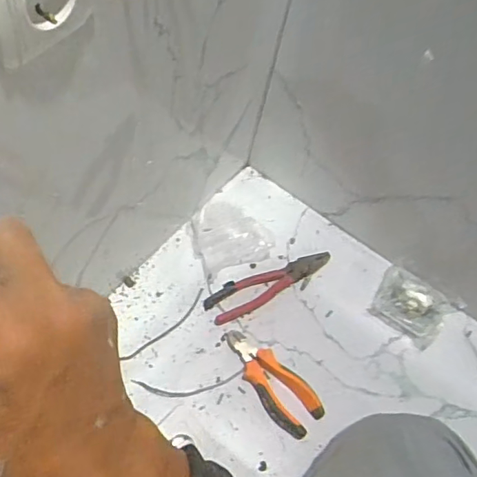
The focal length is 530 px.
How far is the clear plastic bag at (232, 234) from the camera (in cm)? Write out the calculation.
Edges: (215, 198), (242, 265)
True size across the line of sight: about 10.8 cm
Apparent size = sqrt((242 - 215)^2 + (265 - 198)^2) = 72 px
Depth = focal length * true size / apparent size = 530 * 10.8 / 72 = 79.5 cm
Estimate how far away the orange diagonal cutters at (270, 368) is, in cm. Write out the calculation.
Edges: (225, 334), (319, 419)
True size across the line of sight: about 16.9 cm
Apparent size = sqrt((319 - 225)^2 + (419 - 334)^2) = 127 px
Depth = focal length * true size / apparent size = 530 * 16.9 / 127 = 70.5 cm
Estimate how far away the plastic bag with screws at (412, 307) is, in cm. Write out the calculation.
Edges: (379, 283), (441, 327)
True size across the line of sight: about 10.7 cm
Apparent size = sqrt((441 - 379)^2 + (327 - 283)^2) = 76 px
Depth = focal length * true size / apparent size = 530 * 10.7 / 76 = 74.6 cm
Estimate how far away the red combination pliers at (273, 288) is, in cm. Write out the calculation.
Edges: (206, 310), (323, 252)
True size across the line of sight: about 18.7 cm
Apparent size = sqrt((323 - 206)^2 + (310 - 252)^2) = 131 px
Depth = focal length * true size / apparent size = 530 * 18.7 / 131 = 75.7 cm
